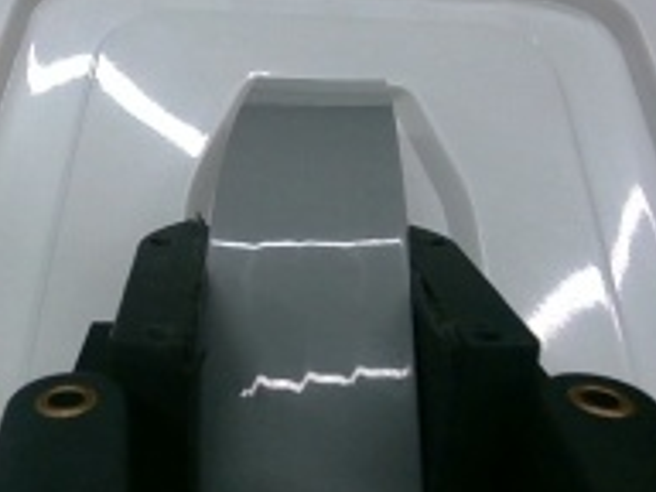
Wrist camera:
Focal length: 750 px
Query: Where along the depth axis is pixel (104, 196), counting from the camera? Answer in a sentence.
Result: Measured from the camera, pixel (104, 196) is 13.3 cm away.
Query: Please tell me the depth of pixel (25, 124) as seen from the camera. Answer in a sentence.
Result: Looking through the camera, pixel (25, 124) is about 14.6 cm away.
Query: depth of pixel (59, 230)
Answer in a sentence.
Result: The distance from the camera to pixel (59, 230) is 12.7 cm.
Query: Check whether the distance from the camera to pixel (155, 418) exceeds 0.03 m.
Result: Yes
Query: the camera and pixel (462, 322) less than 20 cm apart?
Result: Yes
